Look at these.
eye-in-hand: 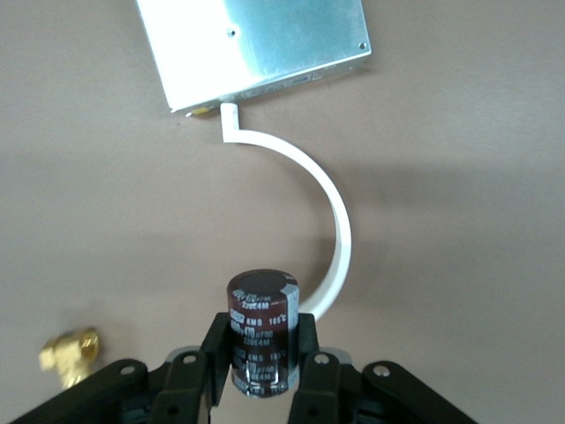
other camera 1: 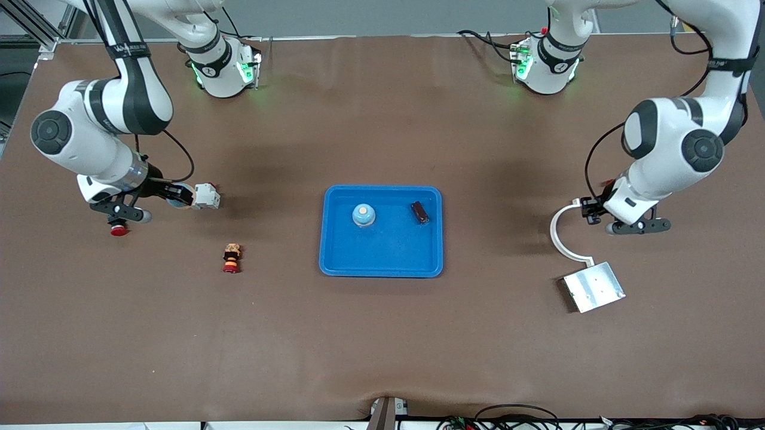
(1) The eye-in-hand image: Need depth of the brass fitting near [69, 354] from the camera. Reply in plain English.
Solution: I'd say 270 millimeters.
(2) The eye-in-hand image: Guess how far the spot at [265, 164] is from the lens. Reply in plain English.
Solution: Maybe 259 millimeters.
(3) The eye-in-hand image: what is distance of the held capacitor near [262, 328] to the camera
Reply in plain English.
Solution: About 130 millimeters from the camera.
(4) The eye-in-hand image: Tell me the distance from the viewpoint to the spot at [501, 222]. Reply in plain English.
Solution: 266 millimeters from the camera.
